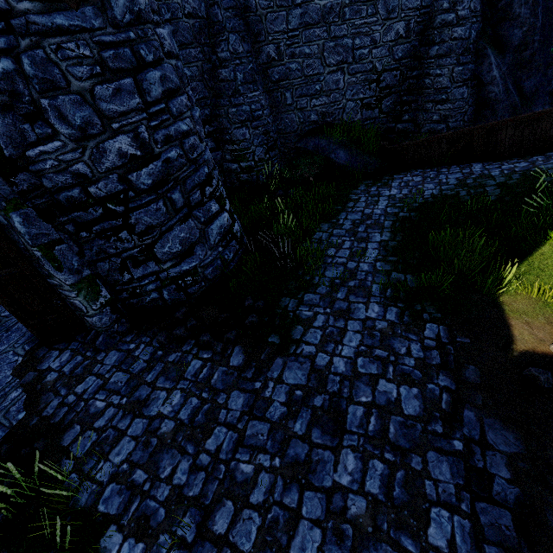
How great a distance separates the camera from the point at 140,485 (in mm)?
3629

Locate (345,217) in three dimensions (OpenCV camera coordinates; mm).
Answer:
(2083, -1794, 8383)

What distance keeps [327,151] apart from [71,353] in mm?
10970

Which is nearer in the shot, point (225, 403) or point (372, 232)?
point (225, 403)

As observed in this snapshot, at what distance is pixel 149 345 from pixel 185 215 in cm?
285

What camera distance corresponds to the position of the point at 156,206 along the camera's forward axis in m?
5.37

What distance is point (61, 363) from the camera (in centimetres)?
539

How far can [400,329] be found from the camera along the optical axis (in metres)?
4.93

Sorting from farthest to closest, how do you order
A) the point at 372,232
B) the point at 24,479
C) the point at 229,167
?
1. the point at 229,167
2. the point at 372,232
3. the point at 24,479

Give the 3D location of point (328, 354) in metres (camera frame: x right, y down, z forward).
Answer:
(0.88, 1.31, 4.63)

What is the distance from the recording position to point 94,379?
5008 mm

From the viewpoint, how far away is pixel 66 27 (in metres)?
3.84

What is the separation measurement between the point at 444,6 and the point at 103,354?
49.8 feet

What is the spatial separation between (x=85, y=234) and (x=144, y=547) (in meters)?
4.72

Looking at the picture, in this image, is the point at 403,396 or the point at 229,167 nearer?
the point at 403,396

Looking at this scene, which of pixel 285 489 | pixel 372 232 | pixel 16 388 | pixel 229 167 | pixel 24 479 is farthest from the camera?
pixel 229 167

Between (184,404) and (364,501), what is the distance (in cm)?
281

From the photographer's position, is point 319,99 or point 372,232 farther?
point 319,99

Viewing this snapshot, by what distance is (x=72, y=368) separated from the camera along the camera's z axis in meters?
5.25

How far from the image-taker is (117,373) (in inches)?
199

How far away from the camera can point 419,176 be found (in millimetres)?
9758

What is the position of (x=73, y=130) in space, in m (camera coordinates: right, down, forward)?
(-3.08, -2.22, 4.18)

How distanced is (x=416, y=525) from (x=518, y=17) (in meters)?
15.4
